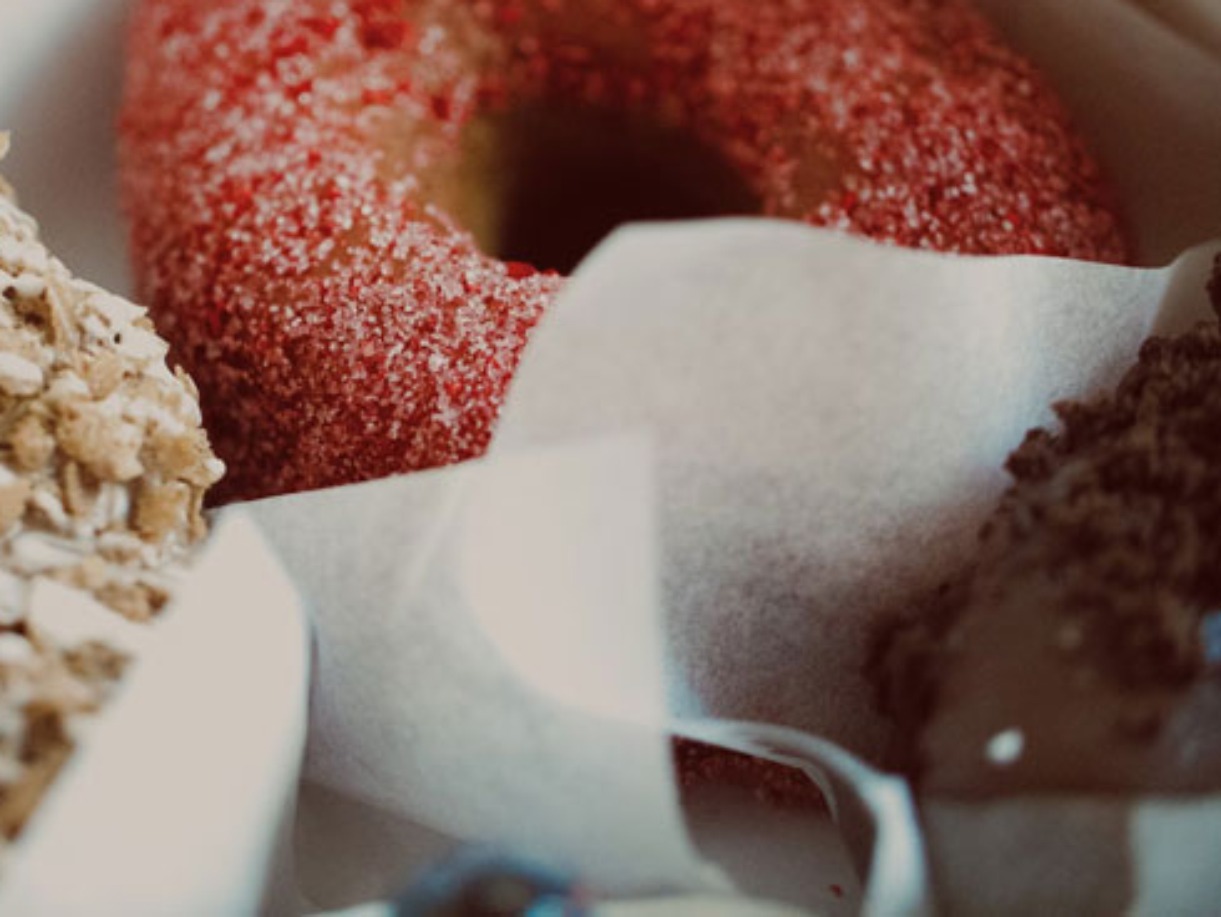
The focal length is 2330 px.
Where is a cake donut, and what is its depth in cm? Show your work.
Position in the image: (532, 90)
Edges: (128, 173), (973, 8)
Span in pixels = sqrt((973 - 128)^2 + (173 - 8)^2) = 861 px
Physical span: about 7.6 cm
Distance = focal length * physical span / span in pixels = 2330 * 7.6 / 861 = 20.6 cm
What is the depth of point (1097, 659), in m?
0.153
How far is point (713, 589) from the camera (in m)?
0.171
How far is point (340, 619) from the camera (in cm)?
16.8
